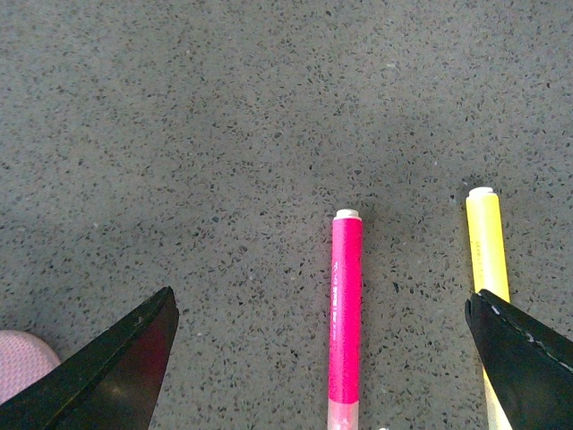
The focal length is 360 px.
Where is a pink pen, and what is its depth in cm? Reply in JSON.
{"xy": [345, 288], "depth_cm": 17.7}
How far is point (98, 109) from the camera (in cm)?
22.9
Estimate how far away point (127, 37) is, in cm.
23.5
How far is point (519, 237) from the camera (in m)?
0.183
